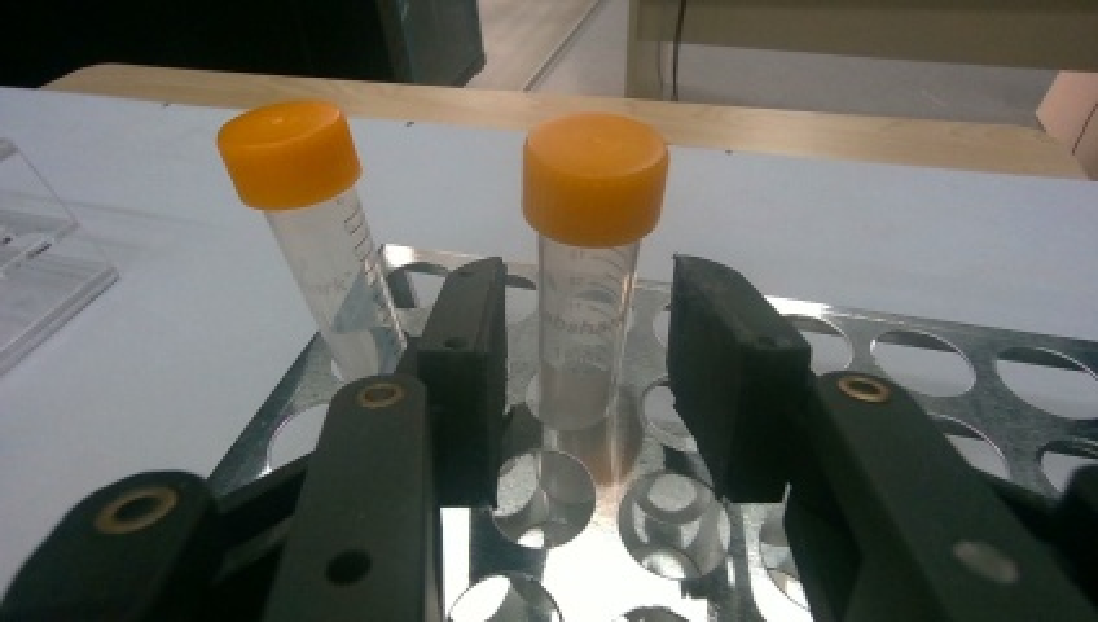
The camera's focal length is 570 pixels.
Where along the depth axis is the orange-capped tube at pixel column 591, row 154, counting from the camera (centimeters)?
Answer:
7.9 cm
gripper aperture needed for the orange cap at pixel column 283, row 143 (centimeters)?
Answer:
1.9 cm
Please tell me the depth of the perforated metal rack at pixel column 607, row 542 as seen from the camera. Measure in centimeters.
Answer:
9.3 cm
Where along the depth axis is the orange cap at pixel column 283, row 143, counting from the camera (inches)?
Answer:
3.5 in
